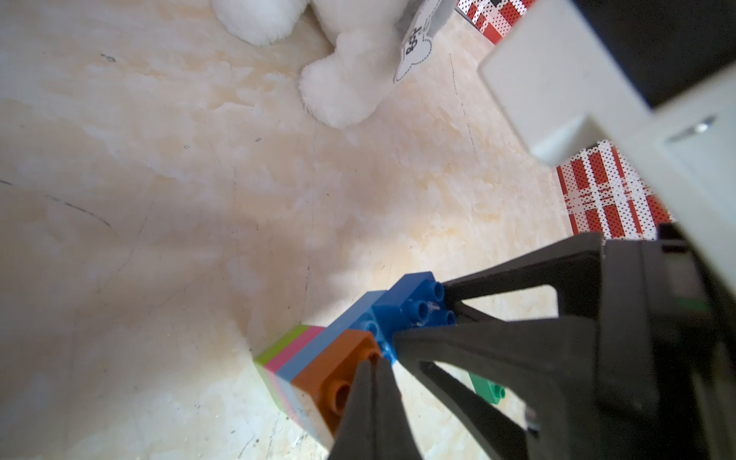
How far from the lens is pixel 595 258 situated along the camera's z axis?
0.096m

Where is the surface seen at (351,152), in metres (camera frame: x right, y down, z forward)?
(-0.018, -0.060, 0.222)

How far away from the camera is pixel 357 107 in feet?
0.646

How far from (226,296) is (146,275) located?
0.121ft

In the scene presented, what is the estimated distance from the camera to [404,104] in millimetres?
283

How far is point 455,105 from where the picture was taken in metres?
0.353

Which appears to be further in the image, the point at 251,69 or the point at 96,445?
the point at 251,69

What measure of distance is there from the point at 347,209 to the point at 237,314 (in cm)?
10.2

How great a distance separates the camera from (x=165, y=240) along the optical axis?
0.436 feet

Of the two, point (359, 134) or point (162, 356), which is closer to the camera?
point (162, 356)

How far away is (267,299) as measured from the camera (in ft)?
0.514

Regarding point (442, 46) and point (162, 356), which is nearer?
point (162, 356)

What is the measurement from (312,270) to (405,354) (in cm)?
8.8

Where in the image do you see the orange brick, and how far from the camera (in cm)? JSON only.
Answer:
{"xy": [338, 370], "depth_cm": 9.2}

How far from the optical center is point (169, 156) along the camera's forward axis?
0.464 ft

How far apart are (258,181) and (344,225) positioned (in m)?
0.068

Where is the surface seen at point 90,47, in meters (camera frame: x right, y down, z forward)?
(-0.143, -0.085, 0.130)

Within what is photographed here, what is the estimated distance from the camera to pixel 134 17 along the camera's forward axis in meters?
0.145
